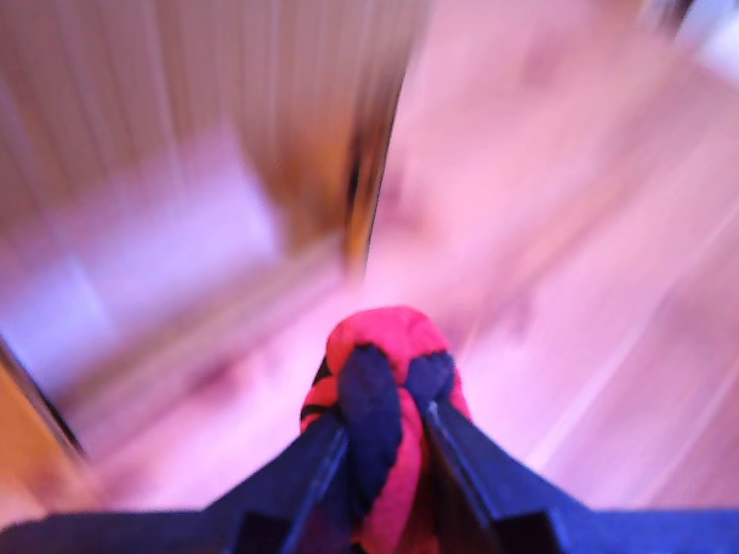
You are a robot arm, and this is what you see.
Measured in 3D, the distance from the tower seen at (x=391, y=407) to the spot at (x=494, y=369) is 21.6 centimetres.
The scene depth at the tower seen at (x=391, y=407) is 10.1 centimetres.
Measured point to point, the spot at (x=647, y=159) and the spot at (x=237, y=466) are 40.2 centimetres apart.
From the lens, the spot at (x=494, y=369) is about 30.5 centimetres away.
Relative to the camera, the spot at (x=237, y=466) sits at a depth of 25.3 centimetres.
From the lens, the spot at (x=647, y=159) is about 45.9 centimetres away.
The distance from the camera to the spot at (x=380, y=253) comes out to 35.4 centimetres.
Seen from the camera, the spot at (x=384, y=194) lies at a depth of 39.4 centimetres.
